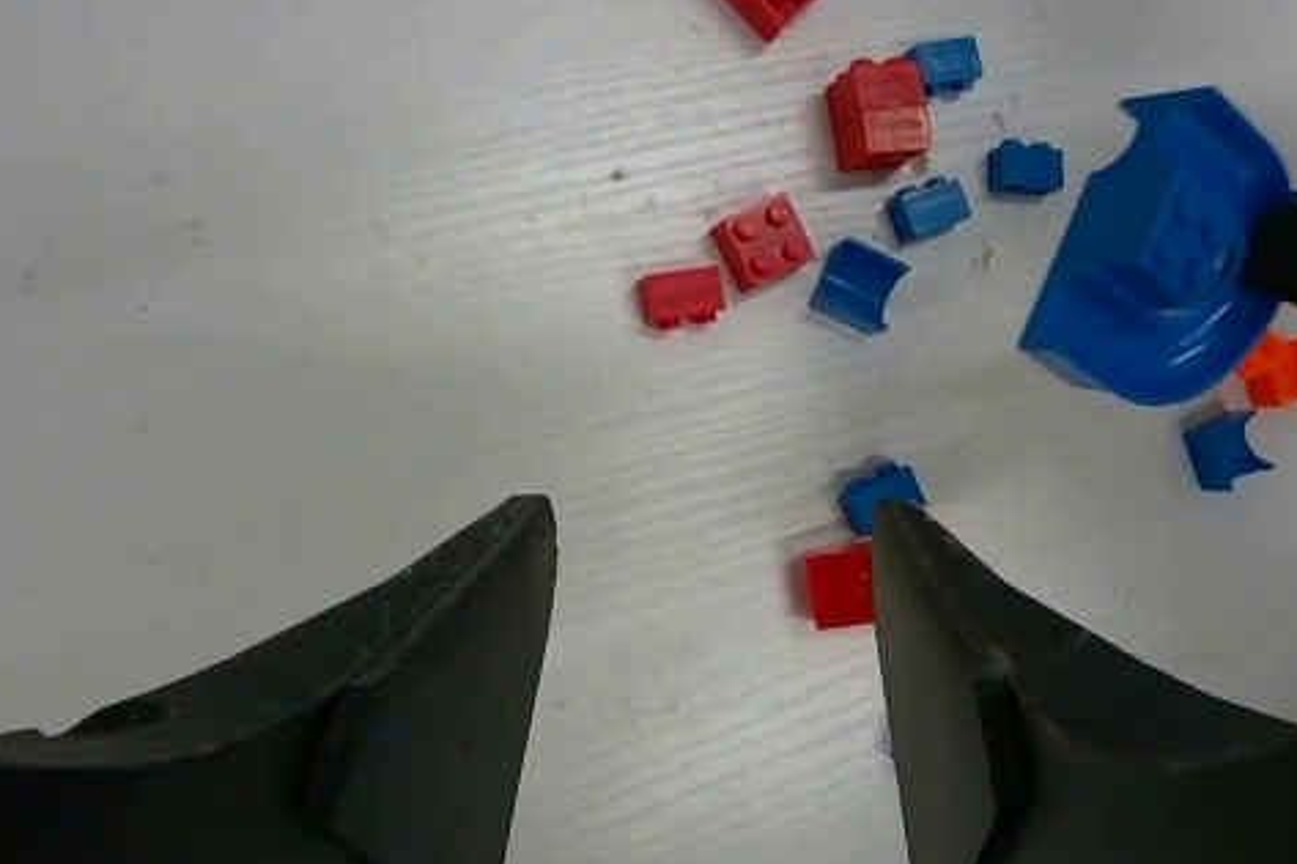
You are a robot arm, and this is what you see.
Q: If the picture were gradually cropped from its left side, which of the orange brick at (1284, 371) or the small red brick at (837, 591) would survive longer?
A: The orange brick
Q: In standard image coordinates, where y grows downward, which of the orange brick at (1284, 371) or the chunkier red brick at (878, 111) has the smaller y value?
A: The chunkier red brick
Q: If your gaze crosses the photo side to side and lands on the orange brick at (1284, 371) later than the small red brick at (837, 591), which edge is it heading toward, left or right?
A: Right
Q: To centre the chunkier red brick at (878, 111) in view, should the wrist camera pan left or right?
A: Right
